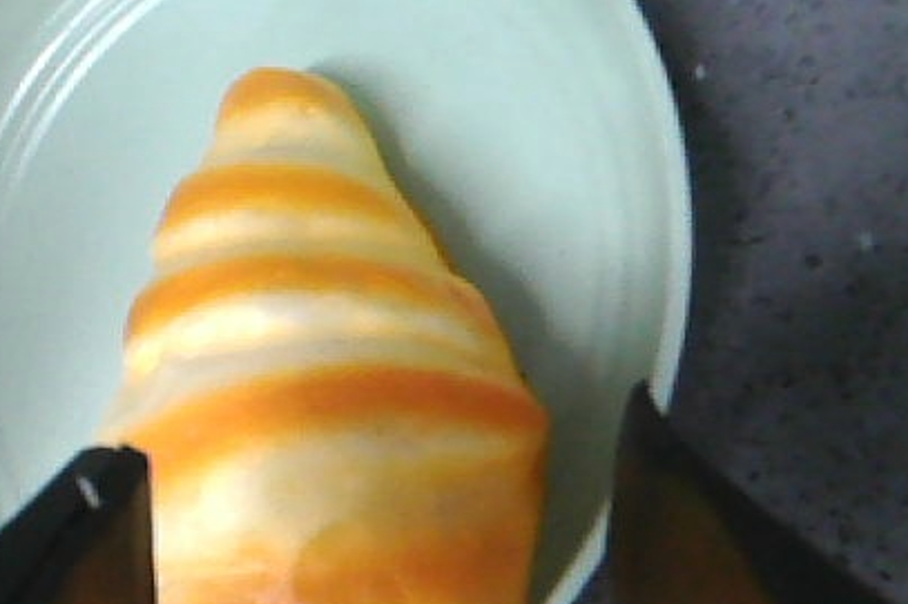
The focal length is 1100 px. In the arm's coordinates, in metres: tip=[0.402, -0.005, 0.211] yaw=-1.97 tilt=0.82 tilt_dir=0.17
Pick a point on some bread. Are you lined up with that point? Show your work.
Bread: pixel (337, 422)
Going straight down, the gripper lands at: (650, 535)
Gap right in the image ≈ -0.021 m
Gap up in the image ≈ 0.015 m
Image right, in the arm's axes = (cos(yaw), sin(yaw)) = (cos(-1.97), sin(-1.97)) = (-0.389, -0.921)
Image up, in the arm's axes = (-sin(yaw), cos(yaw)) = (0.921, -0.389)
Move = gap right · image right + gap up · image up = -0.021 · (-0.389, -0.921) + 0.015 · (0.921, -0.389) = (0.022, 0.014) m
Target = tip + move = (0.402, -0.005) + (0.022, 0.014) = (0.424, 0.009) m
Length of the move = √(0.022² + 0.014²) = 0.026 m
Lined up (within 0.02 m)? 0.026 ≥ 0.02, so no
